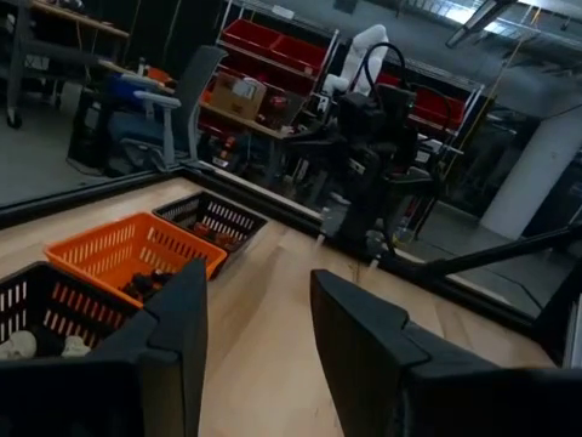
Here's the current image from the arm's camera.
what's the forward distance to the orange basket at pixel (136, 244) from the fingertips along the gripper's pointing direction 0.32 metres.
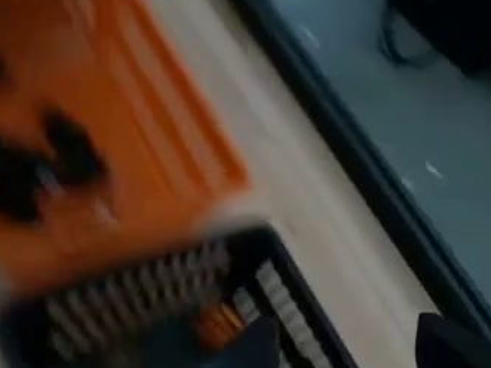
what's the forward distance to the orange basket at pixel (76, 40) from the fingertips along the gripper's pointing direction 0.20 metres.
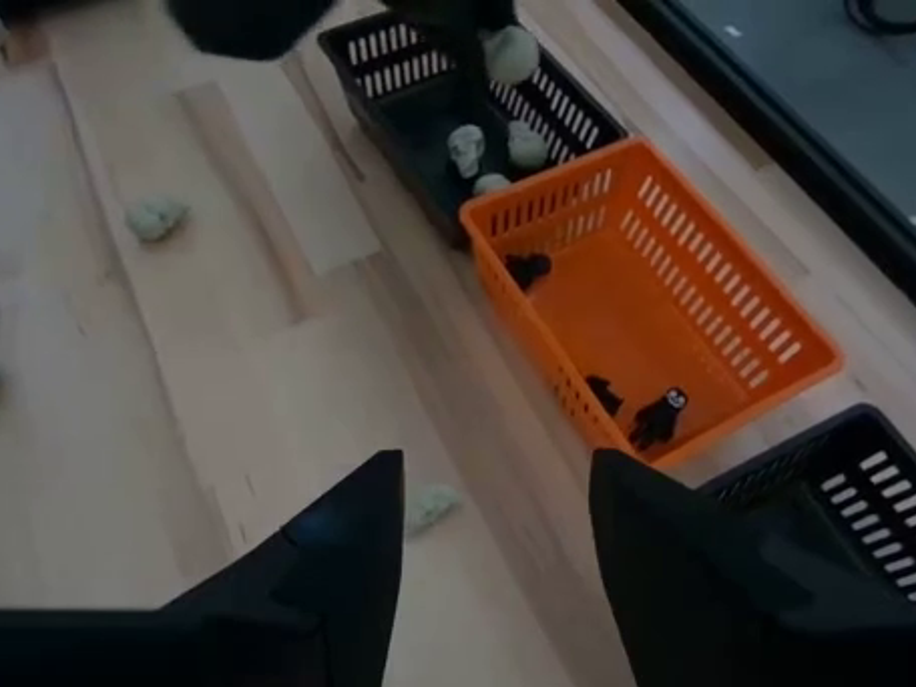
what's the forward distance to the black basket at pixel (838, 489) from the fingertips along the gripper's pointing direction 0.16 metres.
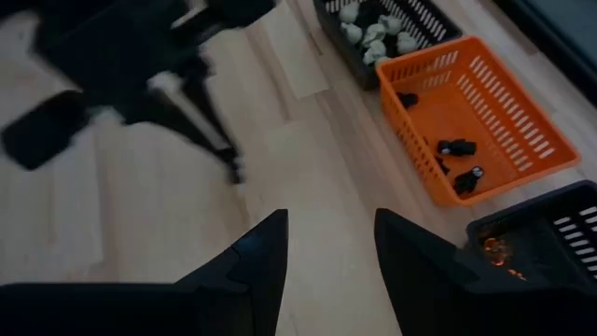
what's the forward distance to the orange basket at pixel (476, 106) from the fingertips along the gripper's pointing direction 0.23 metres.
